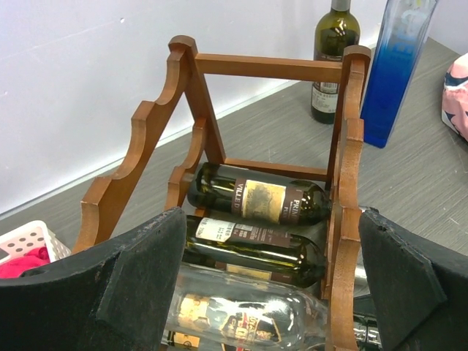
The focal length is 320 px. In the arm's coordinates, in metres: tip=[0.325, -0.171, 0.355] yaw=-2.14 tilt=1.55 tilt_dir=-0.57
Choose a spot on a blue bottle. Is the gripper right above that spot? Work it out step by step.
Blue bottle: pixel (402, 38)
Where the gripper would land: (284, 324)
Error right in the picture ≈ 0.173 m
Error up in the picture ≈ 0.342 m
Picture right, in the arm's axes = (cos(yaw), sin(yaw)) = (cos(-2.14), sin(-2.14)) = (-0.539, -0.842)
Picture up, in the arm's axes = (-sin(yaw), cos(yaw)) = (0.842, -0.539)
Move = error right * picture right + error up * picture up = 0.173 * (-0.539, -0.842) + 0.342 * (0.842, -0.539) = (0.195, -0.330) m
Target = tip + move = (0.325, -0.171) + (0.195, -0.330) = (0.520, -0.501) m
Length of the move = sqrt(0.195^2 + (-0.330)^2) = 0.383 m
Lined up (within 0.02 m)? 0.383 >= 0.02, so no
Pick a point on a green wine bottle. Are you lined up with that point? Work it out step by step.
Green wine bottle: pixel (254, 251)
Where the gripper would land: (284, 324)
Error right in the picture ≈ -0.039 m
Error up in the picture ≈ 0.102 m
Picture right, in the arm's axes = (cos(yaw), sin(yaw)) = (cos(-2.14), sin(-2.14)) = (-0.539, -0.842)
Picture up, in the arm's axes = (-sin(yaw), cos(yaw)) = (0.842, -0.539)
Move = error right * picture right + error up * picture up = -0.039 * (-0.539, -0.842) + 0.102 * (0.842, -0.539) = (0.107, -0.022) m
Target = tip + move = (0.325, -0.171) + (0.107, -0.022) = (0.432, -0.193) m
Length of the move = sqrt(0.107^2 + (-0.022)^2) = 0.109 m
Lined up (within 0.02 m)? 0.109 >= 0.02, so no
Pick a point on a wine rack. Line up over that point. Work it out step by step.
Wine rack: pixel (191, 65)
Where the gripper would land: (284, 324)
Error right in the picture ≈ -0.105 m
Error up in the picture ≈ 0.266 m
Picture right, in the arm's axes = (cos(yaw), sin(yaw)) = (cos(-2.14), sin(-2.14)) = (-0.539, -0.842)
Picture up, in the arm's axes = (-sin(yaw), cos(yaw)) = (0.842, -0.539)
Move = error right * picture right + error up * picture up = -0.105 * (-0.539, -0.842) + 0.266 * (0.842, -0.539) = (0.281, -0.055) m
Target = tip + move = (0.325, -0.171) + (0.281, -0.055) = (0.606, -0.226) m
Length of the move = sqrt(0.281^2 + (-0.055)^2) = 0.286 m
Lined up already (within 0.02 m)? 0.286 >= 0.02, so no
